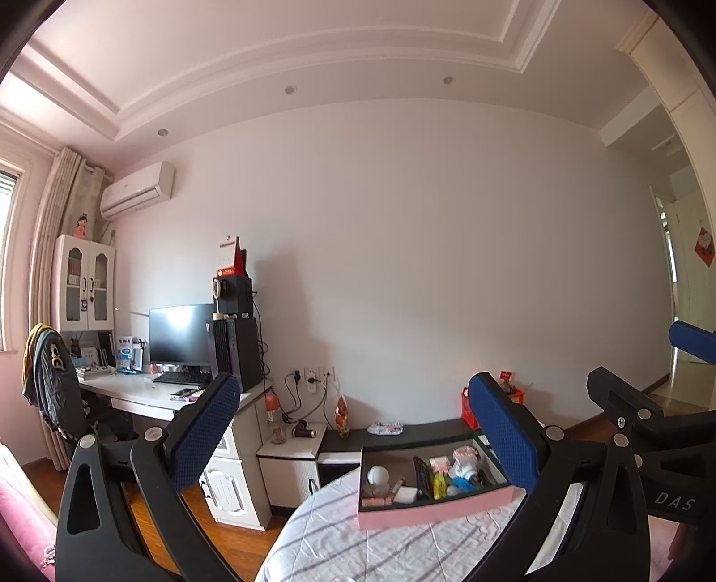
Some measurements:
Q1. What is the depth value of point [548, 217]?
A) 154 cm B) 487 cm C) 273 cm D) 868 cm
A1. A) 154 cm

Q2. How far does point [343, 511] lie from the point of view of this shot?
A) 13 cm B) 40 cm C) 23 cm
A2. B) 40 cm

Q3. Tell me how far into the scene point [451, 217] sits, measured from the camera.
A) 157 cm B) 102 cm
A3. A) 157 cm

